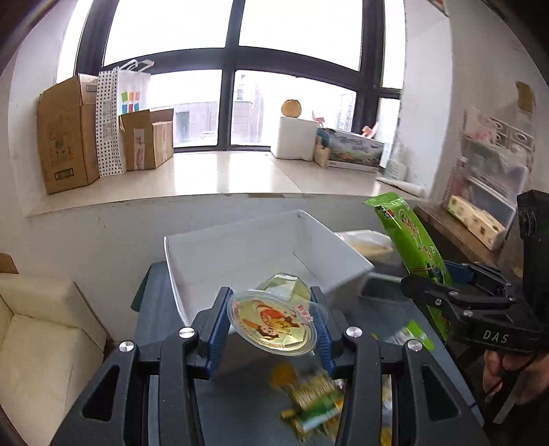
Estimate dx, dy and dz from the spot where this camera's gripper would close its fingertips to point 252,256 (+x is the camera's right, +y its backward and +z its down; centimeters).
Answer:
(-3.8, -31.2, 0.6)

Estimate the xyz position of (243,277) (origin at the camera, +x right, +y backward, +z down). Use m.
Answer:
(-0.056, -0.428, 0.083)

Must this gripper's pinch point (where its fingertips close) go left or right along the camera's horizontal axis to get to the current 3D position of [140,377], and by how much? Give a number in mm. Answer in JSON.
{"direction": "left", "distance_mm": 47}

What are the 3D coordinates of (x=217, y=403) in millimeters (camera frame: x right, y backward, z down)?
(-73, -216, 229)

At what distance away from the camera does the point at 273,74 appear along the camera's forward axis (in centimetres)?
78.6

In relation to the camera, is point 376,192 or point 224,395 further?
point 376,192

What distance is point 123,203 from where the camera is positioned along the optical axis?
1.360ft

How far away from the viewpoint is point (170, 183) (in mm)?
513

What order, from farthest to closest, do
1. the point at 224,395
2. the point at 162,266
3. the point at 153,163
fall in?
the point at 153,163 → the point at 162,266 → the point at 224,395

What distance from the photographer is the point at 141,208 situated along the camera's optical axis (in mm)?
435

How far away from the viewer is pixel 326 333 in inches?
3.04

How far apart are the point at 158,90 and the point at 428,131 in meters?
1.177

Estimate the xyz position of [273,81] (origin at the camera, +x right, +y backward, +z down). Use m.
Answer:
(0.016, -0.809, -0.746)

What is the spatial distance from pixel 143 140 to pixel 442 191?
44.78 inches

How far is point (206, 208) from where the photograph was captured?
48.1cm

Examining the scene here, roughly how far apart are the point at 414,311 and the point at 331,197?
0.362 meters

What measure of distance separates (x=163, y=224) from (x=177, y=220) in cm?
3.9

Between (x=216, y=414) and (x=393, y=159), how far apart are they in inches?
39.77

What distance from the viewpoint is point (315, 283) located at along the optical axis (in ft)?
1.425

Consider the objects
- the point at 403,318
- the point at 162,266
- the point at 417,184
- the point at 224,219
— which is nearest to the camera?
the point at 403,318

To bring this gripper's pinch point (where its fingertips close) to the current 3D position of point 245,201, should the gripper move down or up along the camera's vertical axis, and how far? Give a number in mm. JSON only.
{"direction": "up", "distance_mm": 119}

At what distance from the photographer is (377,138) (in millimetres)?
925

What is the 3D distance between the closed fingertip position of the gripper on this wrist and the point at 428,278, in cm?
13.2

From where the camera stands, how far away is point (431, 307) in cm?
12.6

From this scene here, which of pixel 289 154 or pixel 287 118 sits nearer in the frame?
pixel 287 118

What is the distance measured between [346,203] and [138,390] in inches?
23.63

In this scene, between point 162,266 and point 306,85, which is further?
point 306,85
